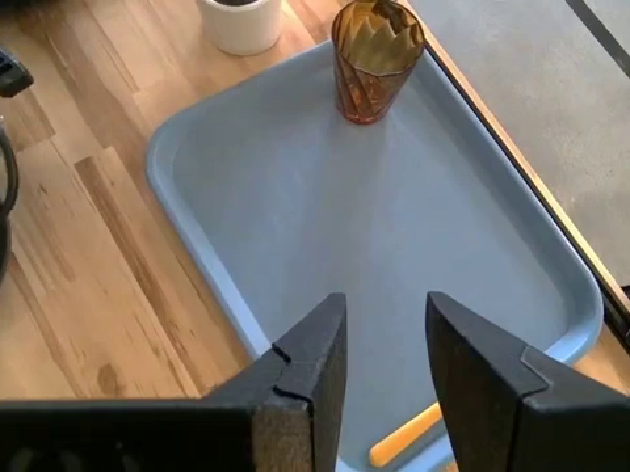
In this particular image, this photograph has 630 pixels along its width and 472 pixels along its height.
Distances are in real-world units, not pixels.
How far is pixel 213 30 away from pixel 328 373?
51.3 centimetres

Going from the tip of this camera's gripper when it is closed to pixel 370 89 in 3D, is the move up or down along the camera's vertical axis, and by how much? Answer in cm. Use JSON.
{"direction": "up", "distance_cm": 16.5}

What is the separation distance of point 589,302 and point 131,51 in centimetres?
59.4

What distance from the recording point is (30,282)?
17.50 inches

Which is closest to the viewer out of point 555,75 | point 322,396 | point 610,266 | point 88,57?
point 322,396

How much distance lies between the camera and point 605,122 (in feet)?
4.93

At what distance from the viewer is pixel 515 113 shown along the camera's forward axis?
1.50m

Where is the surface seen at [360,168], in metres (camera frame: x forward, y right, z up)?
(0.488, 0.053, 0.078)

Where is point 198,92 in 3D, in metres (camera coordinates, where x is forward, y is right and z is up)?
(0.506, -0.133, 0.167)

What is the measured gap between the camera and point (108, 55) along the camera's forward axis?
0.51 meters

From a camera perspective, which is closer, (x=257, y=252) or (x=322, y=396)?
(x=322, y=396)

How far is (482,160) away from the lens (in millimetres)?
486

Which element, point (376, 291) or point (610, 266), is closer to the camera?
point (376, 291)

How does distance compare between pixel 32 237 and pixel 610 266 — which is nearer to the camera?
pixel 32 237

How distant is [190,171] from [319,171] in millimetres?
140

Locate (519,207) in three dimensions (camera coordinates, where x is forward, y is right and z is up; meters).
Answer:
(0.471, 0.235, 0.033)

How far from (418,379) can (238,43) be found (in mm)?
425

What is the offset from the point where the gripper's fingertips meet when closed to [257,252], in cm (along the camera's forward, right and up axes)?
(35.3, -7.9, 0.1)

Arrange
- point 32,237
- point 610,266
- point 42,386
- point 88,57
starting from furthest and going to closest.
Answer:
point 610,266 > point 88,57 > point 32,237 > point 42,386

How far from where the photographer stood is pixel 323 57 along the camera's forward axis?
1.652ft

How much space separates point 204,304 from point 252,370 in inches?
15.57

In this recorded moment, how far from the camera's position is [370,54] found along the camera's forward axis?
0.41 m

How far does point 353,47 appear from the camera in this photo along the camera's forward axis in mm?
407

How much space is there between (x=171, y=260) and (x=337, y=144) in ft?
0.73

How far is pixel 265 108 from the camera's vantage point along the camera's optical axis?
497 mm

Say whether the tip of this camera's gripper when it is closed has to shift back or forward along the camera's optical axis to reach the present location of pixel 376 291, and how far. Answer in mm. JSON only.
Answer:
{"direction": "forward", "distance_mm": 346}

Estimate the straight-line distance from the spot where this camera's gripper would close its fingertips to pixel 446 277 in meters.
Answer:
0.38
